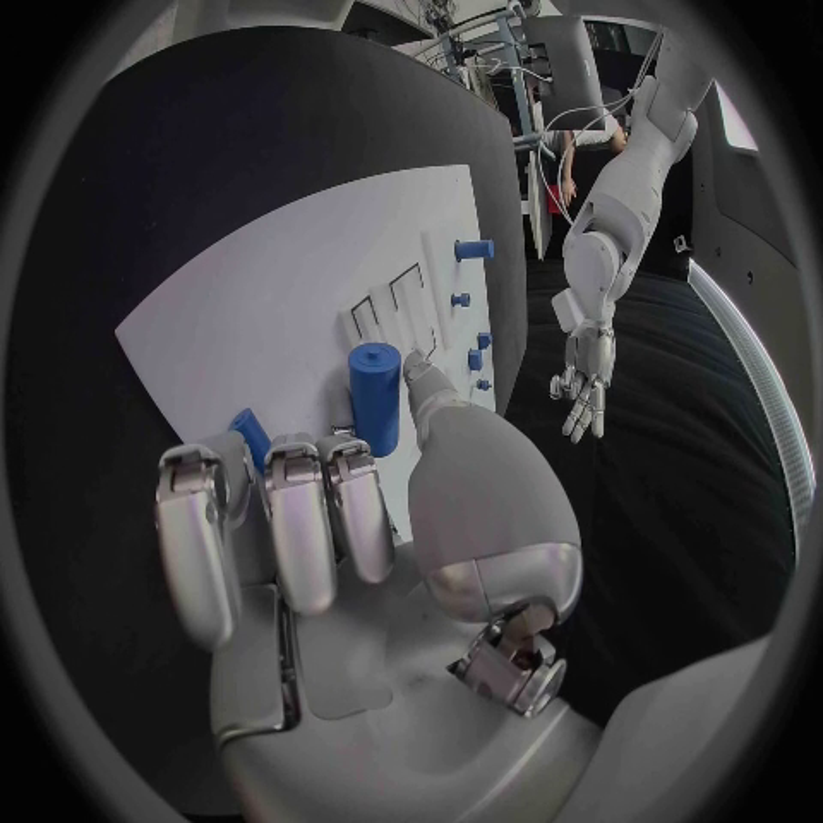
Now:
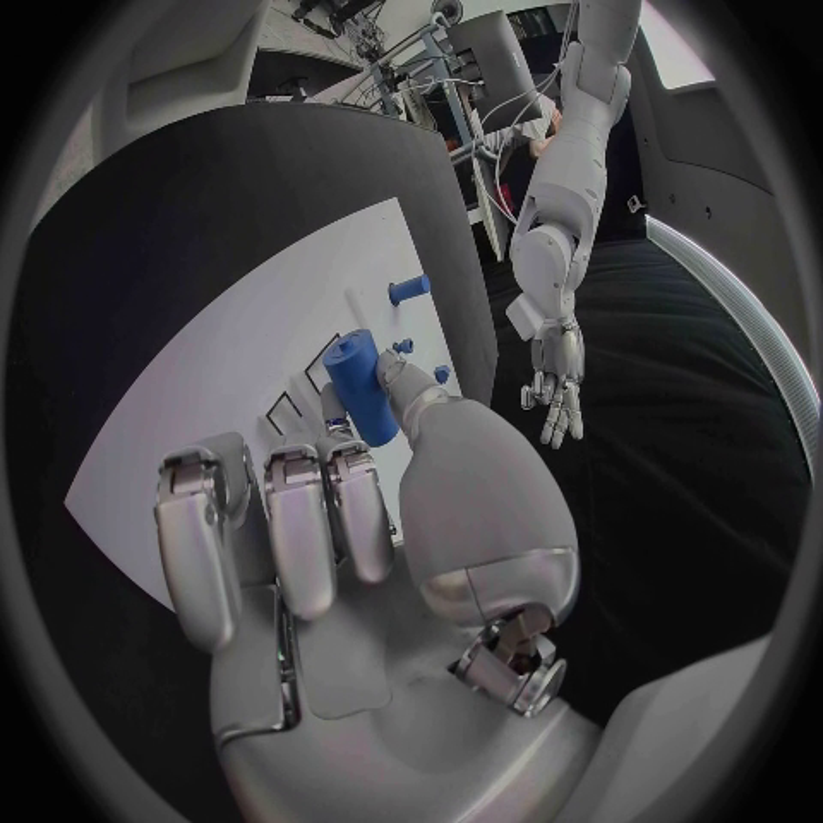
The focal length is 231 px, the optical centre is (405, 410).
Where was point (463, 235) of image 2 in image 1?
[515, 221]
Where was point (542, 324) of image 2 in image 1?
[582, 322]
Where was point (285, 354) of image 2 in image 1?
[365, 267]
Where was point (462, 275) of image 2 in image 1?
[509, 258]
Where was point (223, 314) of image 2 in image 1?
[317, 211]
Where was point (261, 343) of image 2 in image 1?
[346, 250]
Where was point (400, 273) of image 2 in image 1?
[465, 234]
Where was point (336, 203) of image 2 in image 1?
[420, 152]
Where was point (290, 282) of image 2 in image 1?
[377, 206]
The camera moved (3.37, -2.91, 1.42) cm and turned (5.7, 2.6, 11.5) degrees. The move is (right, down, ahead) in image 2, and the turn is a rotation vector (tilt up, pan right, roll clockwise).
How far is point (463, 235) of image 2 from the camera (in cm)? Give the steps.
In image 1: (515, 221)
Lens distortion: too large to triangulate
Estimated depth ~ 51.1 cm
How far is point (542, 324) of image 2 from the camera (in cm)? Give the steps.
In image 1: (582, 322)
Lens distortion: too large to triangulate
Estimated depth ~ 30.8 cm
